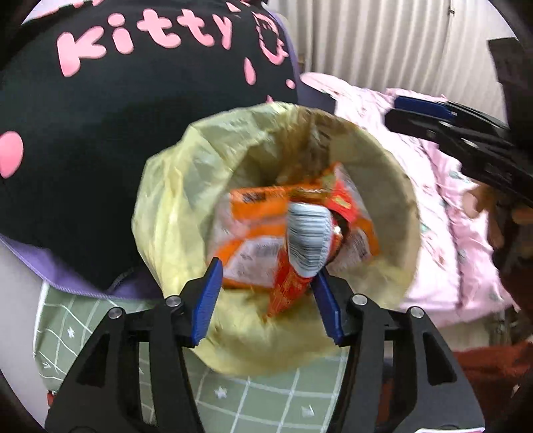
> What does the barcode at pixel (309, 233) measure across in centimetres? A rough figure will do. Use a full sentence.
Width-wise, the barcode at pixel (309, 233) comes in at 2 centimeters.
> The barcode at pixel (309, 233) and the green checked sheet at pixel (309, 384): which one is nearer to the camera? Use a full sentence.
Of the green checked sheet at pixel (309, 384) and the barcode at pixel (309, 233), the one nearer the lens is the barcode.
